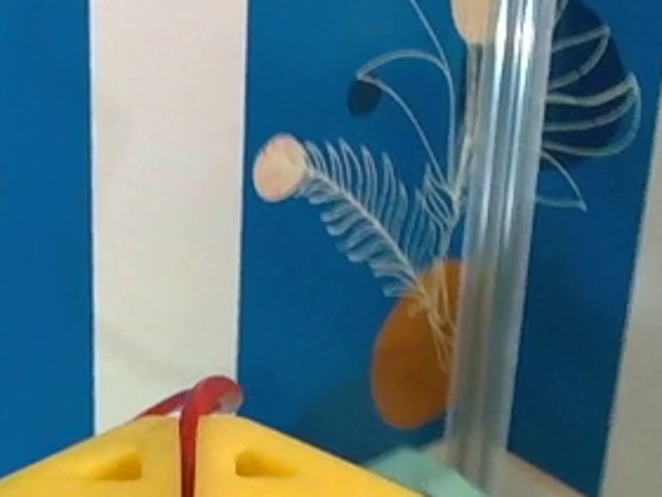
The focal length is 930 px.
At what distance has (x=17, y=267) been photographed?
1.904 feet

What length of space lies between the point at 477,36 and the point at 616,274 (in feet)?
0.745

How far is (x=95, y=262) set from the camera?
2.033 feet

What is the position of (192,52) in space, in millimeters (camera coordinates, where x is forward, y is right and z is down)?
(618, -94, -133)

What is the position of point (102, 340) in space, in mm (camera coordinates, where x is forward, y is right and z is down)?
(645, -159, 64)

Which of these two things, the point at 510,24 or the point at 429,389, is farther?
the point at 429,389

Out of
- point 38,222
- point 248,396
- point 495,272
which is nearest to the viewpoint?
point 38,222

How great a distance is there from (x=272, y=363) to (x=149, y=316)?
13.4cm

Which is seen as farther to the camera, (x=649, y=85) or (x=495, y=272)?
(x=495, y=272)

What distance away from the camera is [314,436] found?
2.703 ft

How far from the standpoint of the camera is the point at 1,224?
56.3cm

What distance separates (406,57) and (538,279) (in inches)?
9.73

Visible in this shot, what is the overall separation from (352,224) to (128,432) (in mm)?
688

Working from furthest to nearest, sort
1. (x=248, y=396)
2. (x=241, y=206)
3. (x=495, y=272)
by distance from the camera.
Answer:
(x=495, y=272)
(x=248, y=396)
(x=241, y=206)

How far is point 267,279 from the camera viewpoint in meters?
0.731

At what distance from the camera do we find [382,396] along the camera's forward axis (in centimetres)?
87.0

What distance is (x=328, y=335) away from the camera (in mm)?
798

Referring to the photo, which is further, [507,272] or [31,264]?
[507,272]

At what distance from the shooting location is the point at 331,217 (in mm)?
755

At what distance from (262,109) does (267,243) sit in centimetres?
10.7

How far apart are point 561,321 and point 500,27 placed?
26.3 centimetres

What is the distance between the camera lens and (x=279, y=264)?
734mm

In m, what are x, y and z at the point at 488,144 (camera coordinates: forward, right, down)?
(0.844, 0.137, -0.093)
